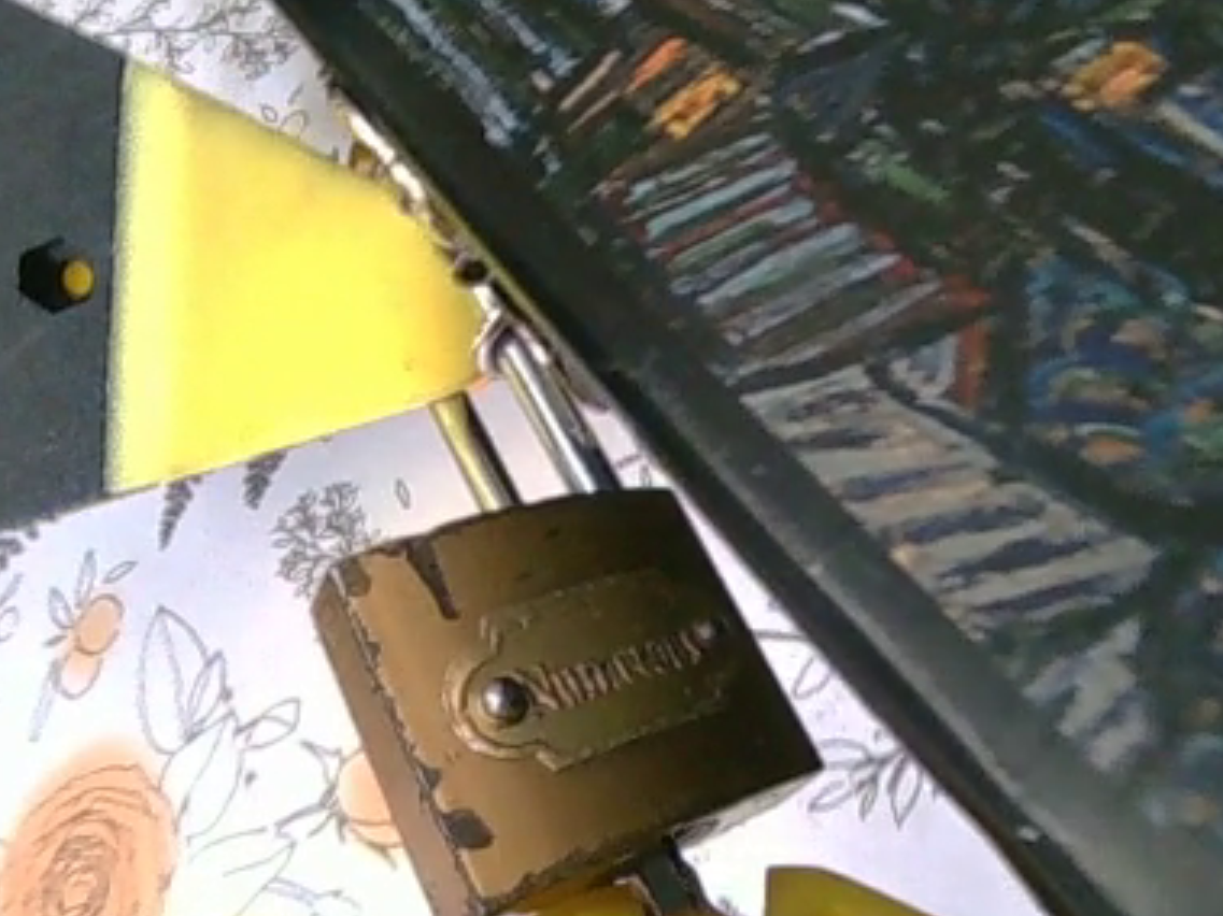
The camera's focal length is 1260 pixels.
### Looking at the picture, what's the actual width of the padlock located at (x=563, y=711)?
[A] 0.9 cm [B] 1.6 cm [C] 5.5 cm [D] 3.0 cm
D

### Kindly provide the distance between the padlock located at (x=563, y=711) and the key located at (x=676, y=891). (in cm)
1.5 cm

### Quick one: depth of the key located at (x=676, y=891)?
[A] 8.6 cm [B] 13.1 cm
A

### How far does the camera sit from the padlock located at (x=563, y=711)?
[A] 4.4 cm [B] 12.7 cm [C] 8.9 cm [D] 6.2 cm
C

